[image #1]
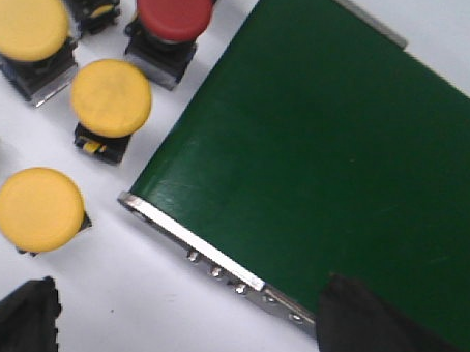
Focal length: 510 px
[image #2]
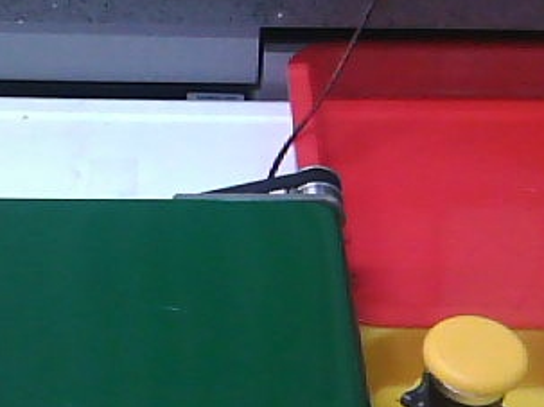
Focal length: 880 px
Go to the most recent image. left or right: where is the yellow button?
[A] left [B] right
[B] right
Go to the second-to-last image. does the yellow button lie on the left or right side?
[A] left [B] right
[A] left
